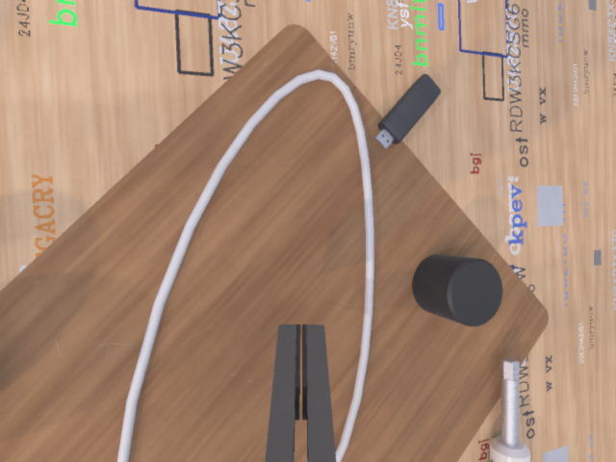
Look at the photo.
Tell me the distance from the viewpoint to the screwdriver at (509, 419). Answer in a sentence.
It's roughly 19.8 cm from the lens.
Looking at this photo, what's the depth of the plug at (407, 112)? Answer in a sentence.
I'd estimate 18.3 cm.
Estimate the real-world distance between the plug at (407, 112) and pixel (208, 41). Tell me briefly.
Just about 9.9 cm.
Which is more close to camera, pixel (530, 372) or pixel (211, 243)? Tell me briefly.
Closer: pixel (211, 243)
